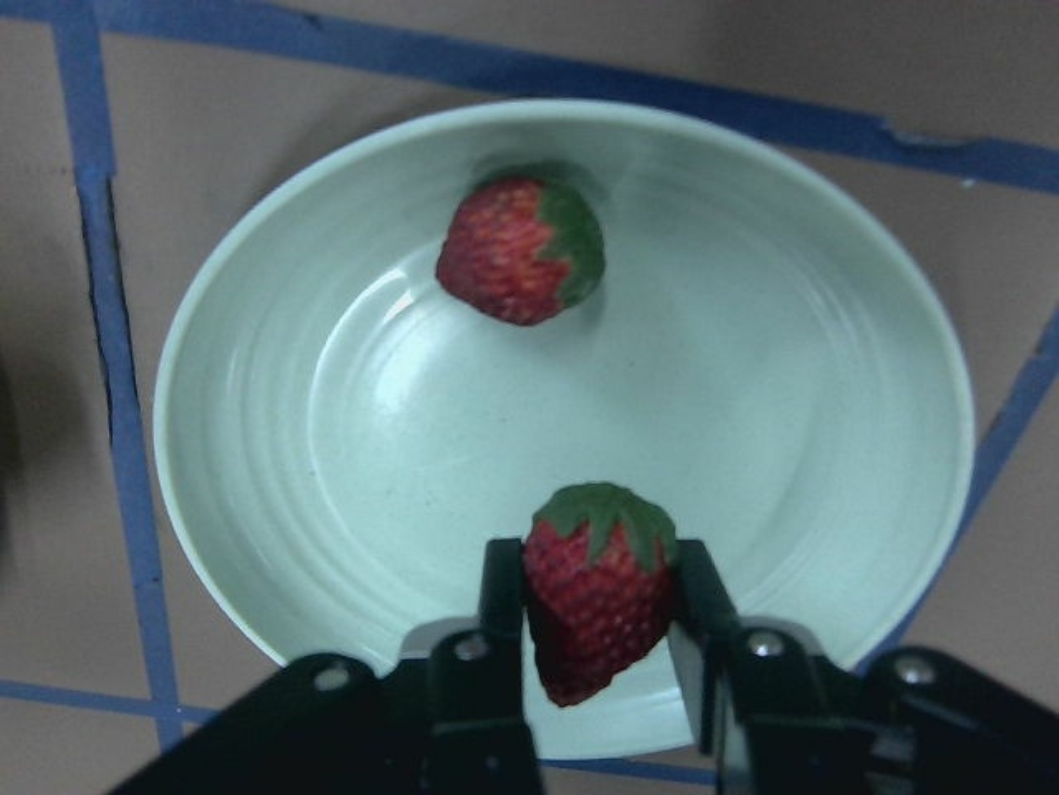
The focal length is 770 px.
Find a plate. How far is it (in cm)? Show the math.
Location: (758, 373)
Edge pixels: (157, 392), (966, 377)
Apparent size = sqrt((966 - 157)^2 + (392 - 377)^2) = 809 px
True size ≈ 18.4 cm
Depth = focal length * true size / apparent size = 770 * 18.4 / 809 = 17.5 cm
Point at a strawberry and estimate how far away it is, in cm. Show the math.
Location: (601, 545)
Edge pixels: (599, 484), (599, 689)
Apparent size = 689 - 484 = 205 px
True size ≈ 3.5 cm
Depth = focal length * true size / apparent size = 770 * 3.5 / 205 = 13.1 cm
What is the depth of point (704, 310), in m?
0.186
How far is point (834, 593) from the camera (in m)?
0.220
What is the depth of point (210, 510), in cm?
20.5
